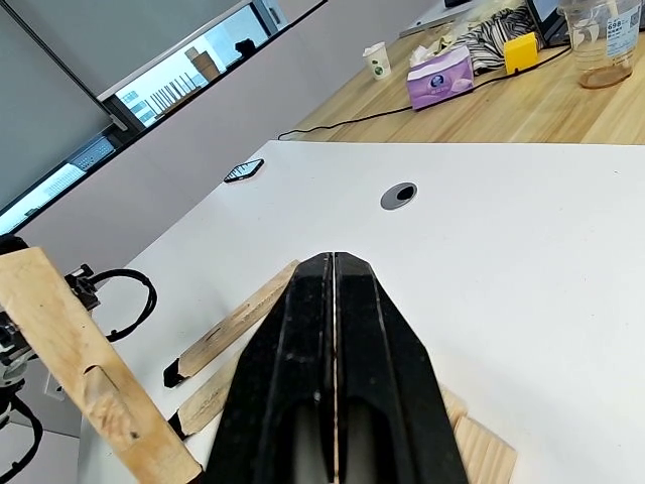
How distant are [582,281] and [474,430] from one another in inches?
5.83

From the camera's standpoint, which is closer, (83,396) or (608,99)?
(83,396)

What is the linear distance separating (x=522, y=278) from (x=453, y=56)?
0.494m

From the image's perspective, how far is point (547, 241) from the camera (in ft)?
0.944

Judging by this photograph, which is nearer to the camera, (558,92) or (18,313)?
(18,313)

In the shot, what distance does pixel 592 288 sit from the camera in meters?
0.240

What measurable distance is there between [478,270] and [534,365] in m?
0.102

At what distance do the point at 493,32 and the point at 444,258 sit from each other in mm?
553

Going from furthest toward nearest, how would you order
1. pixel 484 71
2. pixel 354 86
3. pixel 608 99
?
pixel 354 86
pixel 484 71
pixel 608 99

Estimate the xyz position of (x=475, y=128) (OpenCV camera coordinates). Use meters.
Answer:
(0.237, -0.200, 0.496)

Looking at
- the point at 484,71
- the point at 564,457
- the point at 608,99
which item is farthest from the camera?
the point at 484,71

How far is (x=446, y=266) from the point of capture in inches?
12.85

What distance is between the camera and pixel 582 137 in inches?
14.42

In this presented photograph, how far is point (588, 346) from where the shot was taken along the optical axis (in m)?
0.216

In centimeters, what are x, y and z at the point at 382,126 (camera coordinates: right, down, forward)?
(12.2, -28.6, 69.4)

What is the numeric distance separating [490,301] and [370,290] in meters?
0.248

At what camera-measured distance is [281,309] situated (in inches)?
2.70

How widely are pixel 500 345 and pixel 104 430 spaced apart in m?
0.287

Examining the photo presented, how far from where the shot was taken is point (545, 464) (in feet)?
0.611

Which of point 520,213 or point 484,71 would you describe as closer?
point 520,213

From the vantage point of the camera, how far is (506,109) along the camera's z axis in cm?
48.5

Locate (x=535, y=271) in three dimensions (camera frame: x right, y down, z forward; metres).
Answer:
(0.184, 0.017, 0.273)

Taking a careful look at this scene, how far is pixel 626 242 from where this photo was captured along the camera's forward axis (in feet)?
0.819
